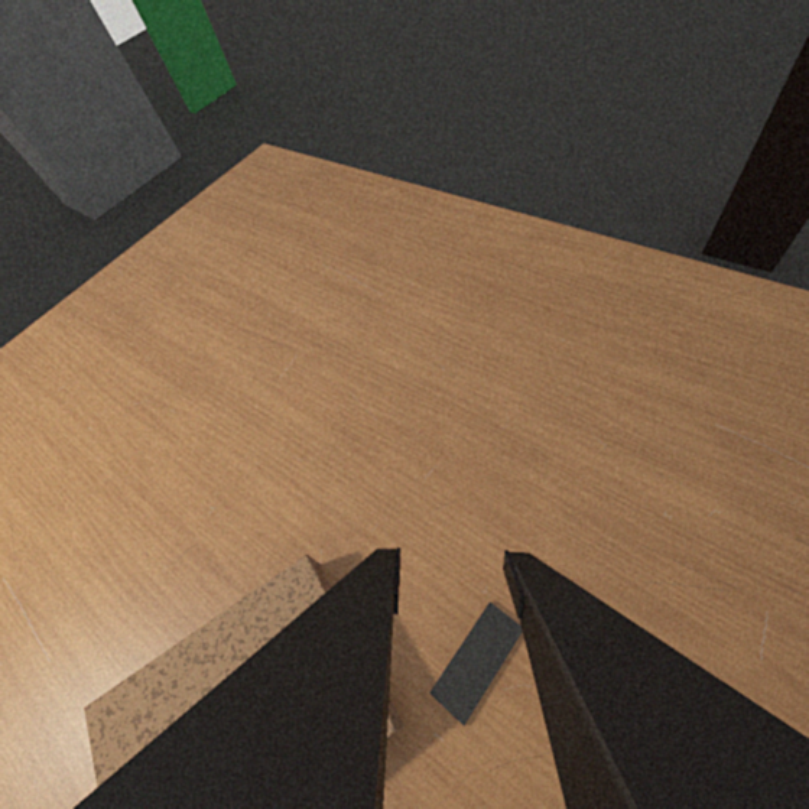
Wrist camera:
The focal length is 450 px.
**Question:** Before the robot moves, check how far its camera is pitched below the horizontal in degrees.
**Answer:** 57

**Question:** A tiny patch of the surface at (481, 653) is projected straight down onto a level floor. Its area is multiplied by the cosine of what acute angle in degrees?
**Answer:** 0

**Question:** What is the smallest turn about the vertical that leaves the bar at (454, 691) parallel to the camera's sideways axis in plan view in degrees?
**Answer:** 51

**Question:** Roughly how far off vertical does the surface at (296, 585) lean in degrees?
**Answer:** 90

